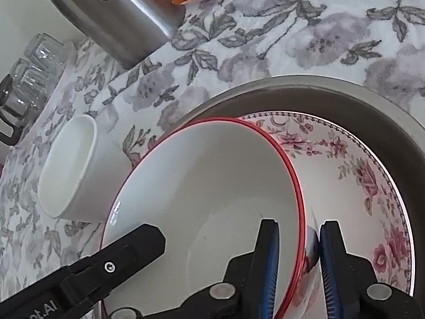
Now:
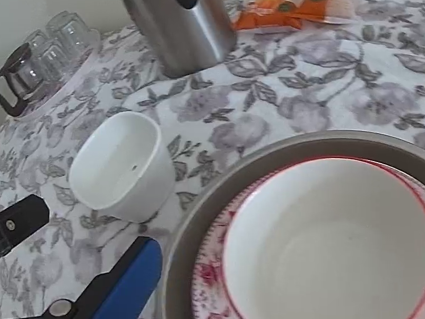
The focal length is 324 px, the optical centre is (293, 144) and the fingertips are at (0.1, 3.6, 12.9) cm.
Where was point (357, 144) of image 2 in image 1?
[268, 94]
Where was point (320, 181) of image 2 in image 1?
[198, 153]
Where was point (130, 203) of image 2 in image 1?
[81, 205]
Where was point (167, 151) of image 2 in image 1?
[118, 145]
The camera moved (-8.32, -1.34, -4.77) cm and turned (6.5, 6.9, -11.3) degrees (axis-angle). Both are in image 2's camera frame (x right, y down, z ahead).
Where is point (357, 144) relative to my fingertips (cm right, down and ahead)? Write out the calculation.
Same point in image 1: (268, 94)
Lens distortion: small
With the camera's turn undone = (268, 94) rotated by (-6.5, -6.9, 11.3) degrees = (236, 123)
Disparity in x = 236 − 357 = -121 px
Pixels from centre = 236 − 293 = -57 px
Depth = (focal length × move right − pixels from centre × move ahead) ÷ disparity = (324 × (-8.32) − (-57) × (-4.77)) ÷ (-121) = (-2695.68 − 271.89) ÷ (-121) = -2967.57 ÷ (-121) = 24.5 cm
Right of the camera ≈ 5.0 cm
Down from the camera ≈ 0.0 cm
From the fingertips = (right, down, depth) − fingertips = (5.0, 0.0, 24.5) − (0.1, 3.6, 12.9) = (4.9, -3.6, 11.6) cm
Between the fingers? no
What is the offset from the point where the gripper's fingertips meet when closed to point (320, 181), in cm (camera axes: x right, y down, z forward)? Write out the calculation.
Same point in image 1: (198, 153)
Lens distortion: small
With the camera's turn undone = (198, 153) rotated by (-6.5, -6.9, 11.3) degrees = (150, 167)
Disparity in x = 150 − 320 = -170 px
Pixels from centre = 150 − 293 = -143 px
Depth = (focal length × move right − pixels from centre × move ahead) ÷ disparity = (324 × (-8.32) − (-143) × (-4.77)) ÷ (-170) = (-2695.68 − 682.11) ÷ (-170) = -3377.79 ÷ (-170) = 19.9 cm
Right of the camera = (x − centre x) × depth ÷ focal length = (320 − 293) × 19.9 ÷ 324 = 1.7 cm
Down from the camera = (y − centre y) × depth ÷ focal length = (181 − 144) × 19.9 ÷ 324 = 2.3 cm
From the fingertips = (right, down, depth) − fingertips = (1.7, 2.3, 19.9) − (0.1, 3.6, 12.9) = (1.6, -1.3, 7.0) cm
Between the fingers? no
